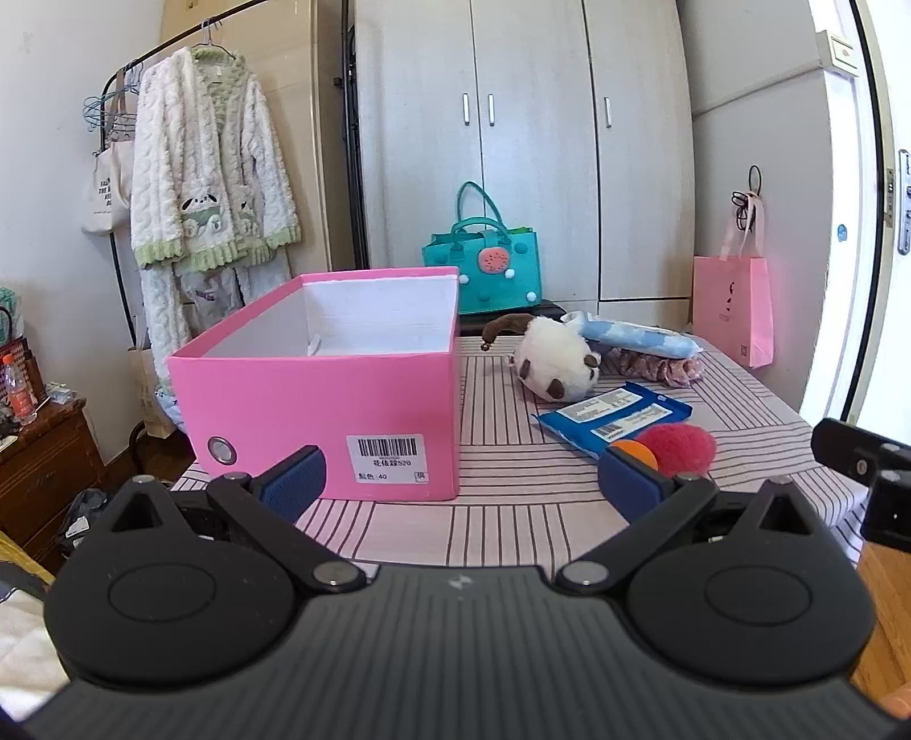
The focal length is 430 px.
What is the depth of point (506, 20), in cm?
99.5
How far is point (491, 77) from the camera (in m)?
1.068
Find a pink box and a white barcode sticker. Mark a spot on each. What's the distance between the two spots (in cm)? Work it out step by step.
Pink box: pixel (319, 416), depth ≈ 25.7 cm
White barcode sticker: pixel (386, 460), depth ≈ 26.9 cm
Offset across the image ≈ 5.0 cm
Depth offset = 26.9 - 25.7 = 1.2 cm
Straight-line distance = √(offset across the image² + depth offset²) = √(5.0² + 1.2²) = 5.1 cm
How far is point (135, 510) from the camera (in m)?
0.068
